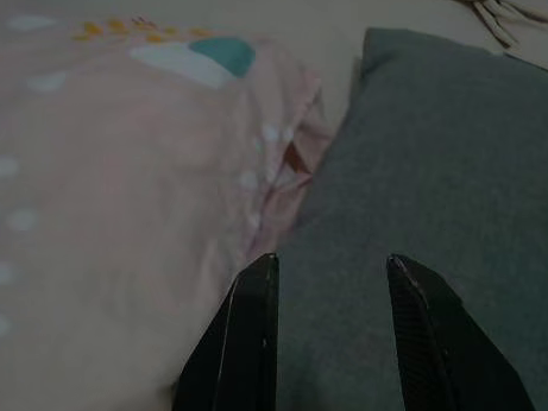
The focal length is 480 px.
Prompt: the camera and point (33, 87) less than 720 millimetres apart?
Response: yes

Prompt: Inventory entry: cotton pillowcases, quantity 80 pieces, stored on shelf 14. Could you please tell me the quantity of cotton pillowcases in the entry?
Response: 80 pieces.

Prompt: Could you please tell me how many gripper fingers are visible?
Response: Two gripper fingers.

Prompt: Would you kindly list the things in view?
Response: A pink patterned pillow, a plain grey pillow, two black gripper fingers, a pale surface and some beige cord-like strands at the top right.

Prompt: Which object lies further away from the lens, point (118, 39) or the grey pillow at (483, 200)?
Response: point (118, 39)

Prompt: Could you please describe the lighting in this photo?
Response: The photo is quite dark and dimly lit.

